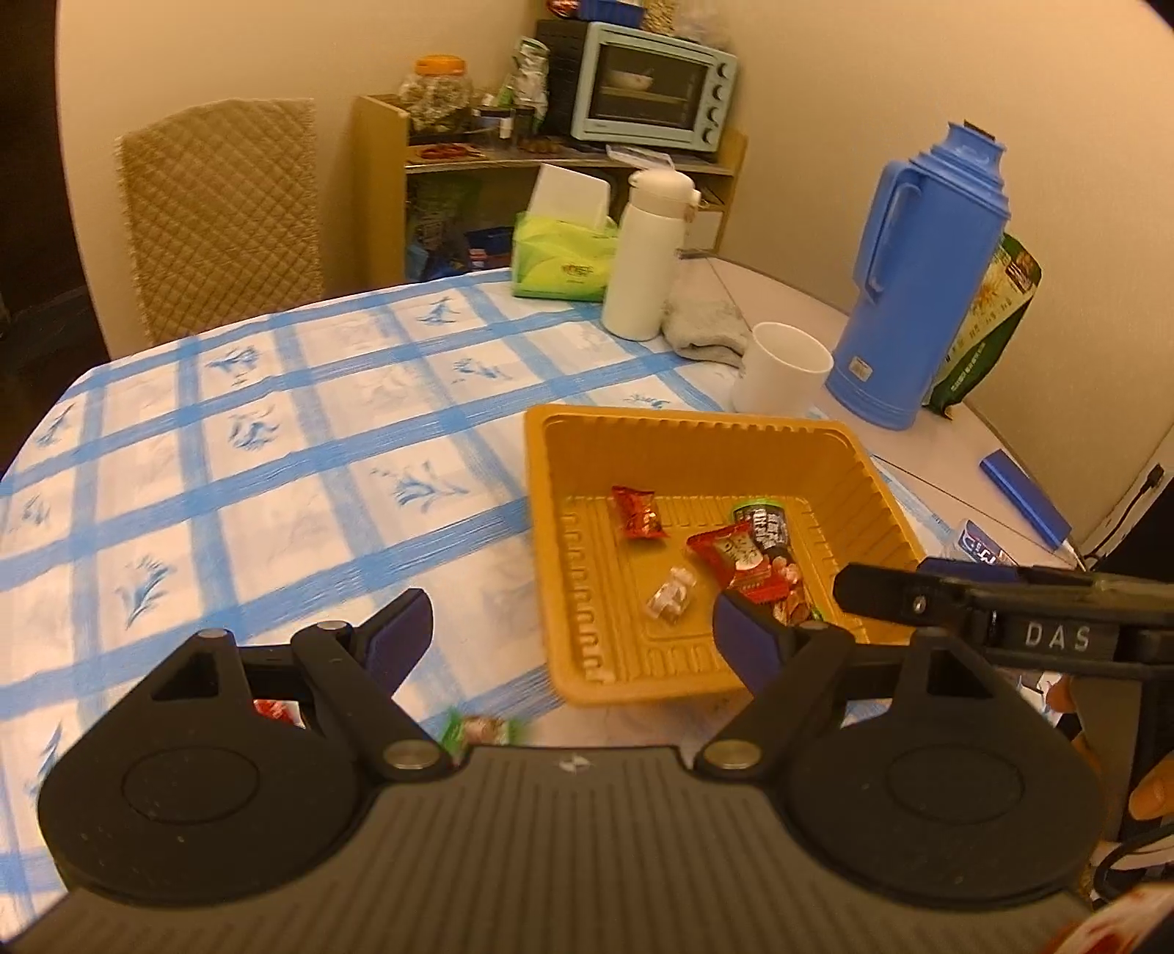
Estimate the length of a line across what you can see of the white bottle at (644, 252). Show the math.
Physical span: about 6.3 cm
Edge pixels: (617, 247), (677, 260)
Span in pixels = sqrt((677 - 617)^2 + (260 - 247)^2) = 61 px
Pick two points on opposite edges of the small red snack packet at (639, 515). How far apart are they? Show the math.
Physical span: about 3.8 cm
Edge pixels: (631, 488), (646, 538)
Span in pixels = sqrt((646 - 631)^2 + (538 - 488)^2) = 52 px
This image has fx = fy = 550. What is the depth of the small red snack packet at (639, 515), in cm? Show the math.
Depth = focal length * physical span / span in pixels = 550 * 3.8 / 52 = 40.2 cm
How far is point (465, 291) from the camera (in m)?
0.624
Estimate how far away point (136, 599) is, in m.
0.279
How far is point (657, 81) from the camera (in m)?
1.102
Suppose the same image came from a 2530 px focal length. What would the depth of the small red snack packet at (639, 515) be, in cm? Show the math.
Depth = focal length * physical span / span in pixels = 2530 * 3.8 / 52 = 184.9 cm
